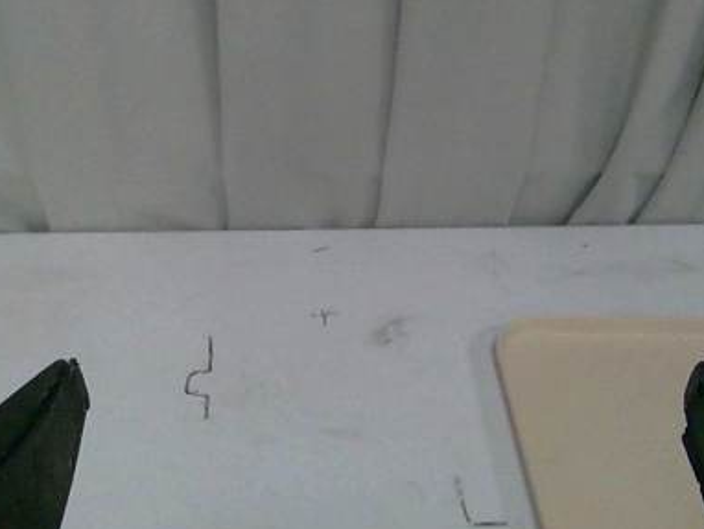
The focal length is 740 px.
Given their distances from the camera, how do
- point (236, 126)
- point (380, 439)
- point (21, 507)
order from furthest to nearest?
point (236, 126)
point (380, 439)
point (21, 507)

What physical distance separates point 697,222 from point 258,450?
43.3 centimetres

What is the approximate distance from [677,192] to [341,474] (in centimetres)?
37.6

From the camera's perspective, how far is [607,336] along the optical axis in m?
0.517

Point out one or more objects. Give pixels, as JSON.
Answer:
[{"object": "plate", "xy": [609, 432]}]

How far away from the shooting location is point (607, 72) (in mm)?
531

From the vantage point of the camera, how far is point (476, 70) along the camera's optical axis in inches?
19.97

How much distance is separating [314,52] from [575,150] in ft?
0.734

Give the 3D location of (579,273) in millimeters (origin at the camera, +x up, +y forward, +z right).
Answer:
(-6, 581, 175)

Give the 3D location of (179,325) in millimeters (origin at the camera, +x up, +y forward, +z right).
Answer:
(-42, 505, -119)

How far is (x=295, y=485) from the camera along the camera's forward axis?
15.77 inches

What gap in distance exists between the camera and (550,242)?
615 millimetres

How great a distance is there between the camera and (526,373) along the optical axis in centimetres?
48.2

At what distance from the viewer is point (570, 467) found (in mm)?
420

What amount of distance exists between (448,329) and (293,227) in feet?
0.525

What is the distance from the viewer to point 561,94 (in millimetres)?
537

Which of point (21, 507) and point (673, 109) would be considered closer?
point (21, 507)

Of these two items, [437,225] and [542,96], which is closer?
[542,96]
